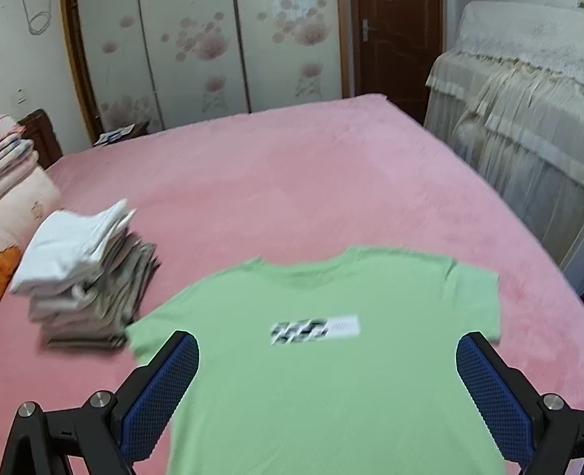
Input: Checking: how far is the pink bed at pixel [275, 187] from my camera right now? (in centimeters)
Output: 84.8
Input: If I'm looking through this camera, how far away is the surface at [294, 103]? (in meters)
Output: 2.145
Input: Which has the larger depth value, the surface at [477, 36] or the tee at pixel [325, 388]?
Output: surface at [477, 36]
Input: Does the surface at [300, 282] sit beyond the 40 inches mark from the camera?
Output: No.
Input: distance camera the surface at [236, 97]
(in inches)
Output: 82.4
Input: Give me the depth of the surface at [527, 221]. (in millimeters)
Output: 1054
